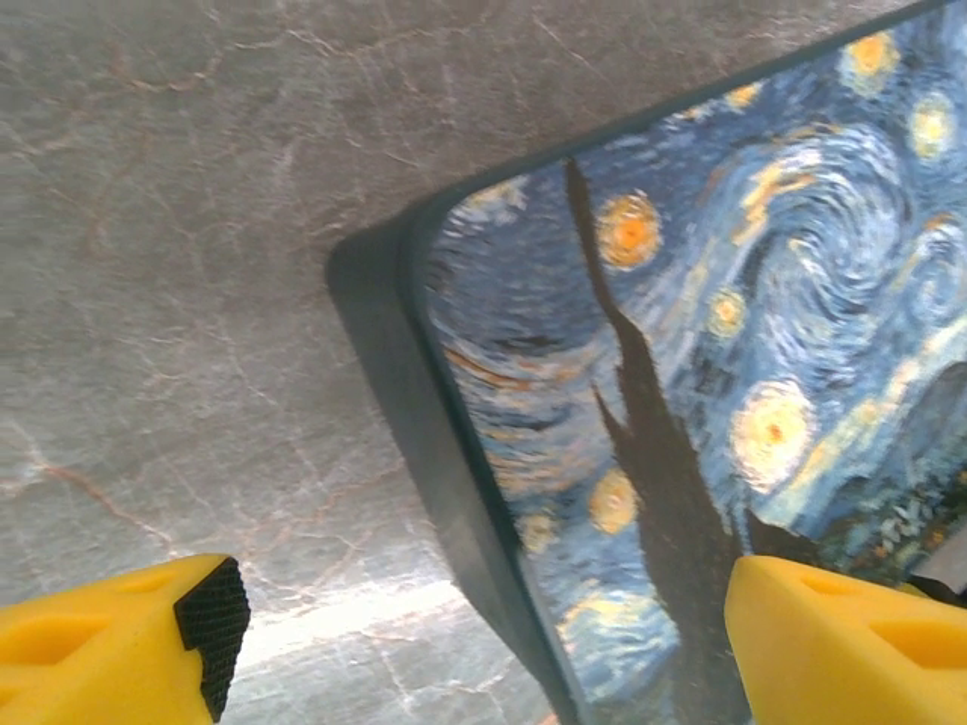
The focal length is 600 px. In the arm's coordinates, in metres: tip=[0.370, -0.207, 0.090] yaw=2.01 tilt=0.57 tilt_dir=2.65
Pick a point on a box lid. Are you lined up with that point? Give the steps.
Box lid: pixel (726, 346)
Spot straight below the gripper: (356, 461)
Error right in the image ≈ 0.051 m
Error up in the image ≈ 0.034 m
Image right, in the arm's axes = (cos(yaw), sin(yaw)) = (cos(2.01), sin(2.01)) = (-0.425, 0.905)
Image up, in the arm's axes = (-sin(yaw), cos(yaw)) = (-0.905, -0.425)
Move = error right · image right + error up · image up = 0.051 · (-0.425, 0.905) + 0.034 · (-0.905, -0.425) = (-0.052, 0.032) m
Goal = tip + move = (0.370, -0.207) + (-0.052, 0.032) = (0.318, -0.175) m
Length of the move = √((-0.052)² + 0.032²) = 0.061 m
Lined up (within 0.02 m)? 0.061 ≥ 0.02, so no
